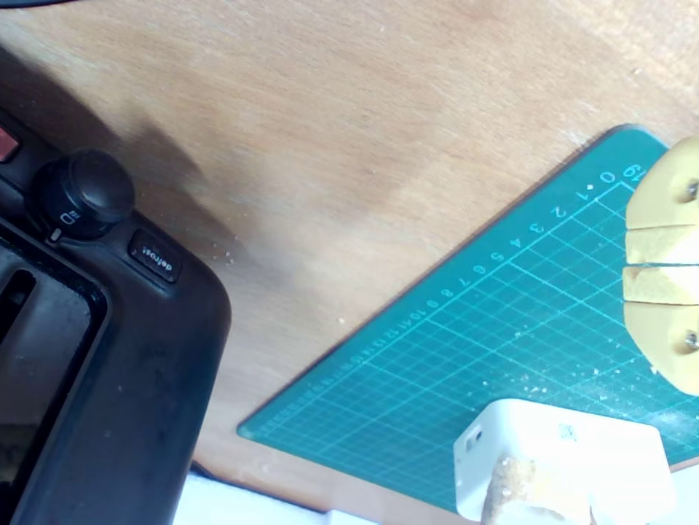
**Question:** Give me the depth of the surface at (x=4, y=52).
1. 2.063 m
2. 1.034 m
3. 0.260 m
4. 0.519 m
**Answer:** 3.

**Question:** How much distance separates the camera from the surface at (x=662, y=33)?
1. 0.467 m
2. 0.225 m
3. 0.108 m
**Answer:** 2.

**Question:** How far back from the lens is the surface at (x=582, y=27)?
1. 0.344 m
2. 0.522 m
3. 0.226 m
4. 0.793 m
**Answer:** 3.

